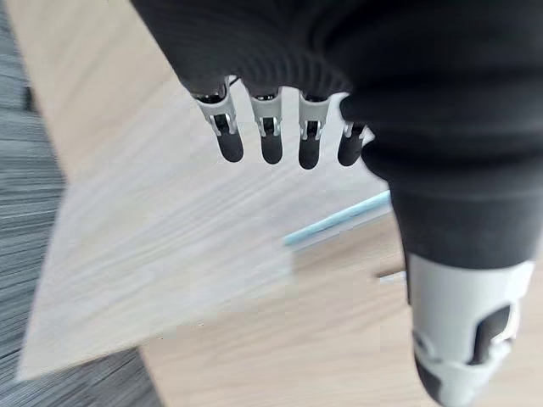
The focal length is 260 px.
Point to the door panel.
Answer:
(170, 238)

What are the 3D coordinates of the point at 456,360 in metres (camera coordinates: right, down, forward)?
(0.049, 0.039, 0.072)

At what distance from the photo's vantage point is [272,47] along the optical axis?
66mm

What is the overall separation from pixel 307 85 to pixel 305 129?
0.276 ft

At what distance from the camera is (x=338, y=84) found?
7.7 cm

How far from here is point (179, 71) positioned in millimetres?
88

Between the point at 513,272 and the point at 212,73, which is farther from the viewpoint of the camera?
the point at 212,73

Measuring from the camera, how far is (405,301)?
314mm

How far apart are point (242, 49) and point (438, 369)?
0.104 metres

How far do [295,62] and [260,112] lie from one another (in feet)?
0.278

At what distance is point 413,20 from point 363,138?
12.7 centimetres

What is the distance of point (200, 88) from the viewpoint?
10.0 cm

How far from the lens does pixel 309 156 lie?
0.581 ft

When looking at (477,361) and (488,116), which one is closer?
(488,116)

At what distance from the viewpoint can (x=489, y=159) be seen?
0.049 metres

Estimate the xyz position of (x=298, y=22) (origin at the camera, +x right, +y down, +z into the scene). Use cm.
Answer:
(0.4, -4.1, 5.6)

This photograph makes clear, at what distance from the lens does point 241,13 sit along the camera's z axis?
58mm
